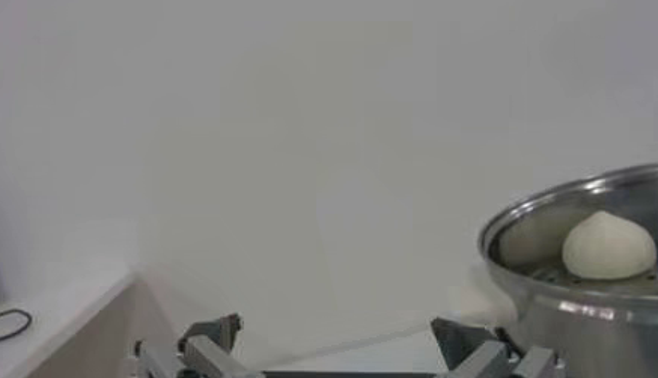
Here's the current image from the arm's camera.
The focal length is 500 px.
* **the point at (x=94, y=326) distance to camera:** 0.775m
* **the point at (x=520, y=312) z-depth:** 0.347m
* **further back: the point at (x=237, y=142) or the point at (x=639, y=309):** the point at (x=237, y=142)
